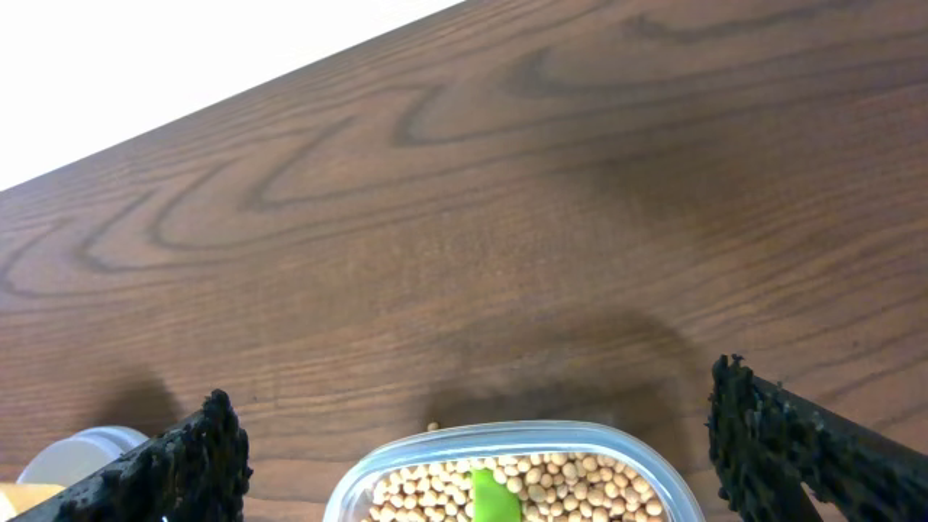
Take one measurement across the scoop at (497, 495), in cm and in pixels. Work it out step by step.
True span ≈ 1.9 cm
Endpoints: (474, 497), (515, 494)
Span in pixels = √((515 - 474)² + (497 - 494)²) = 41 px
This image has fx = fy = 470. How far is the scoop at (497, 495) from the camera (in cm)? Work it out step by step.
Depth = focal length × true span / span in pixels = 470 × 1.9 / 41 = 21.8 cm
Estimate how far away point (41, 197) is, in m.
0.471
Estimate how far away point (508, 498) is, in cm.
21.6
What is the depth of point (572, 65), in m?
0.305
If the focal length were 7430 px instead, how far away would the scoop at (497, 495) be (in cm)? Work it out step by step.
Depth = focal length × true span / span in pixels = 7430 × 1.9 / 41 = 344.3 cm
